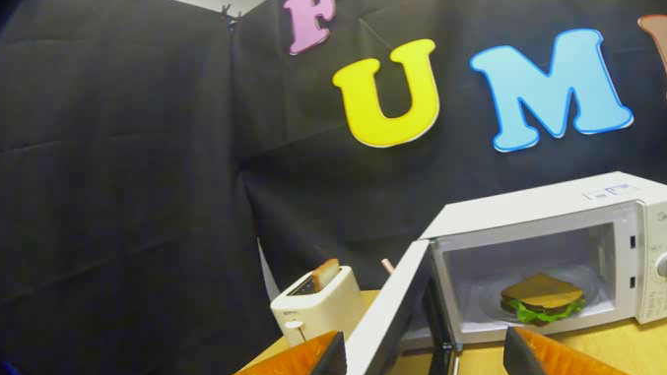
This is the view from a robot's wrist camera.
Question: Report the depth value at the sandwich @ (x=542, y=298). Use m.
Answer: 0.388

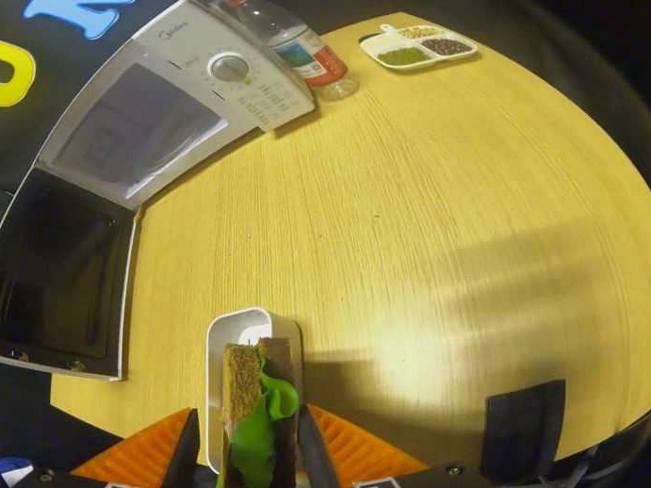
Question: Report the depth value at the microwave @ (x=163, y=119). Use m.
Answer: 0.356

